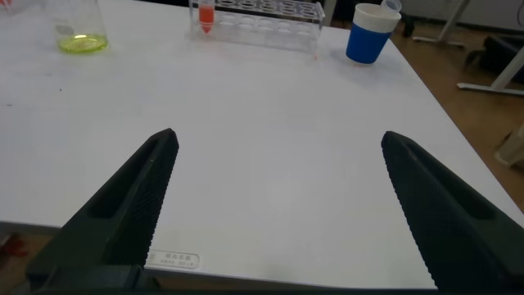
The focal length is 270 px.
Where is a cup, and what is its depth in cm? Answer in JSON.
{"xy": [375, 21], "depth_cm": 43.9}
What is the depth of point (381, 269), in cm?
23.0
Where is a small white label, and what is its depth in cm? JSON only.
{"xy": [164, 258], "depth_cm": 21.5}
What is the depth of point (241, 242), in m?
0.23
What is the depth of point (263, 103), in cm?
38.3
